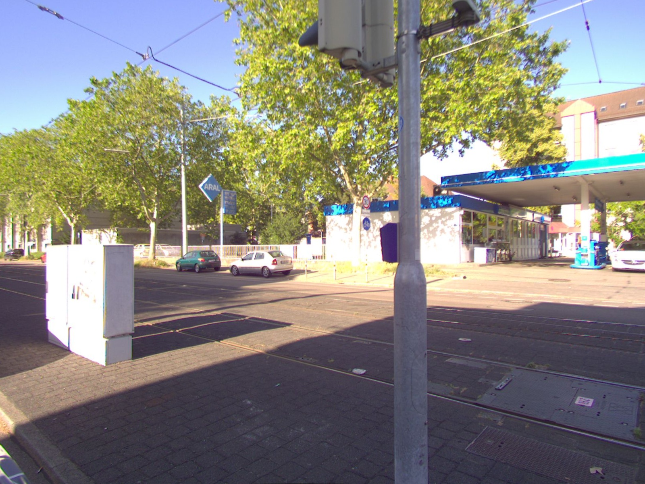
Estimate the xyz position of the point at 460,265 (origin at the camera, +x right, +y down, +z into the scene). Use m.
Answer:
(7.49, 1.25, 22.36)

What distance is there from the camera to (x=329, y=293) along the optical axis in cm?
1227

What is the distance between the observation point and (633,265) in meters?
19.4

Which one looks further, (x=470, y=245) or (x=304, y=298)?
(x=470, y=245)

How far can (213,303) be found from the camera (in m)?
9.58

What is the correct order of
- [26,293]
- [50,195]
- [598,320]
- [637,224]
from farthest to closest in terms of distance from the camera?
[637,224], [50,195], [26,293], [598,320]

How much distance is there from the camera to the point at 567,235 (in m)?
49.5

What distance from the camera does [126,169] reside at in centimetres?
3496

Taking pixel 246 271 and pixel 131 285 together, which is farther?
pixel 246 271

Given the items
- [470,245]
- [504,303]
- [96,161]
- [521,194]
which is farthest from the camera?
[96,161]

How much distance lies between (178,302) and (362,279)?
1049cm

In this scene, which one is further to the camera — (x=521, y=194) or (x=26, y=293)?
(x=521, y=194)

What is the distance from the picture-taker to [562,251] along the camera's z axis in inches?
1748

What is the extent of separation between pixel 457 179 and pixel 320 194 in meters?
36.2

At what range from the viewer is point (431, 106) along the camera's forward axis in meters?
2.00

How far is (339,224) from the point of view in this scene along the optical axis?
28.4 m

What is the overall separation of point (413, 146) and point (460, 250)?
2269 centimetres

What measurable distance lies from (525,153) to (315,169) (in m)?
35.9

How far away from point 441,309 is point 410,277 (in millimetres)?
10143

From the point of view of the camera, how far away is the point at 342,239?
28.2 meters

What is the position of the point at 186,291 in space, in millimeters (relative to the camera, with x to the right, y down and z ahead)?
(-4384, 1535, 12727)

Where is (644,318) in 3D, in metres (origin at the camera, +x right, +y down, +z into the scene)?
(6.12, 1.41, 7.99)

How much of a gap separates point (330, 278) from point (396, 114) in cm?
1831
